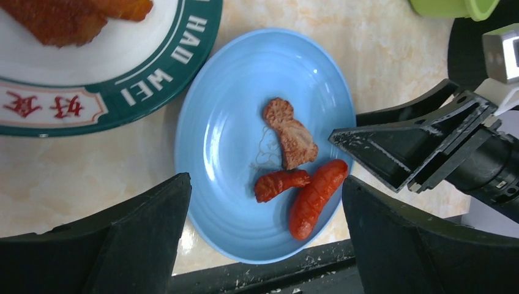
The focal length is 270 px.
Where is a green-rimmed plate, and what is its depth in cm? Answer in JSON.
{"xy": [78, 90], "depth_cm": 15.0}
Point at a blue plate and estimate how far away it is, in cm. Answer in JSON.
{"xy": [273, 64], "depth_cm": 23.0}
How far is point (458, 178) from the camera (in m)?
0.236
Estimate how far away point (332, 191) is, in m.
0.266
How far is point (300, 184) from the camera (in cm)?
25.2
